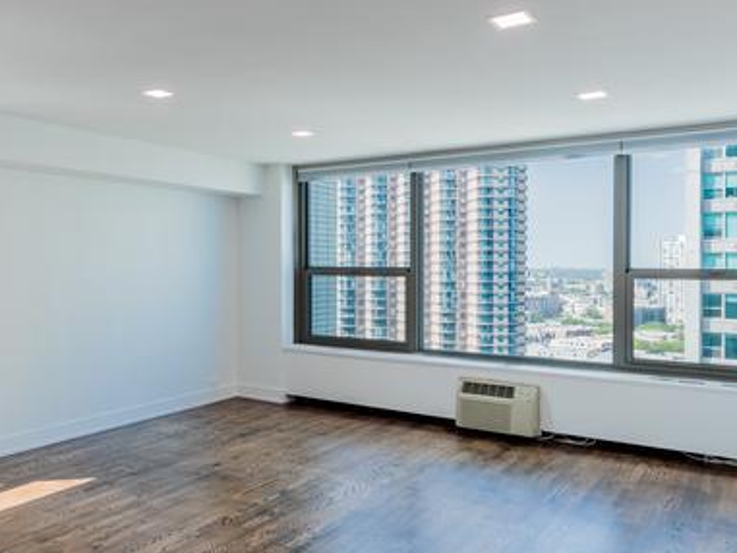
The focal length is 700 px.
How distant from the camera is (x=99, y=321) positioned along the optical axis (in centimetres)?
554

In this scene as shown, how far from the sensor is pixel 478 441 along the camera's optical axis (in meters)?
5.55

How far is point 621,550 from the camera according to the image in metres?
3.52

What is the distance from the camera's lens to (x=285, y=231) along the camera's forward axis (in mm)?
6850

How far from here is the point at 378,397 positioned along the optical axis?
21.1 ft

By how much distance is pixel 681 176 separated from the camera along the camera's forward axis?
17.7ft

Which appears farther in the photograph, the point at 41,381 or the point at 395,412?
the point at 395,412

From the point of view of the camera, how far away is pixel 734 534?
12.4ft

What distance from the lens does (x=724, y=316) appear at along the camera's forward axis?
5260mm

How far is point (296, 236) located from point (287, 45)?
13.0 feet

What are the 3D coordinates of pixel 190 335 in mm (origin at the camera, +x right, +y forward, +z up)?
(-1711, 6504, -565)

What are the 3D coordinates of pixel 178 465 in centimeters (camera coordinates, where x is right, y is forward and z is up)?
(-131, 468, -130)

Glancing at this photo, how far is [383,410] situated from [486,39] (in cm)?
405

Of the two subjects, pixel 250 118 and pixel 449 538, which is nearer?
pixel 449 538

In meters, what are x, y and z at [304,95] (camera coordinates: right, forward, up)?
(-0.39, 4.08, 1.07)

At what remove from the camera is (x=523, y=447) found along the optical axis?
5.39 m

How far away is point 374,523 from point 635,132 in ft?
11.4

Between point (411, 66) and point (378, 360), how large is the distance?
11.3 ft

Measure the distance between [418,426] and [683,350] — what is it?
2115mm

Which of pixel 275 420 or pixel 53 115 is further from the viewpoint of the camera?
pixel 275 420

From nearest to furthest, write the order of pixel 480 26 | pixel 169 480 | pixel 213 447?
pixel 480 26
pixel 169 480
pixel 213 447

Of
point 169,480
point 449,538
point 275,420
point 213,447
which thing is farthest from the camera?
point 275,420

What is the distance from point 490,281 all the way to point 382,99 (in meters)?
2.49
